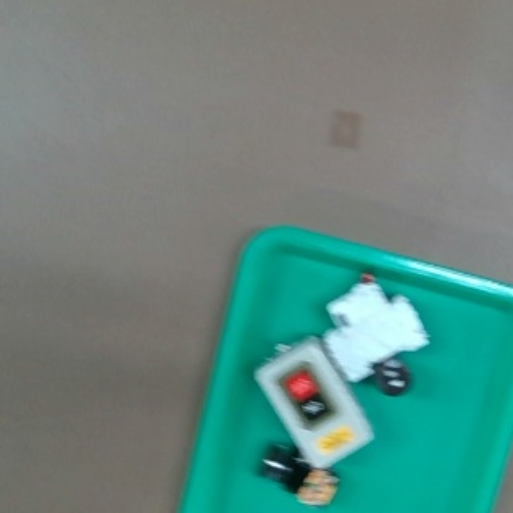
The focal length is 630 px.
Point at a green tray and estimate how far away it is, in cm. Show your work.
Pixel: (465, 475)
Opposite edges: (205, 397), (502, 471)
Apparent span = √((502 − 205)² + (471 − 397)²) = 306 px
Physical span ≈ 26.8 cm
Depth = focal length × physical span / apparent span = 630 × 26.8 / 306 = 55.2 cm
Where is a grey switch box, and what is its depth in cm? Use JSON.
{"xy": [313, 400], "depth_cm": 50.9}
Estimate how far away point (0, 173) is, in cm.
52.7
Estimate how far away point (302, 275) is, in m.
0.541
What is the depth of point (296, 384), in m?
0.506
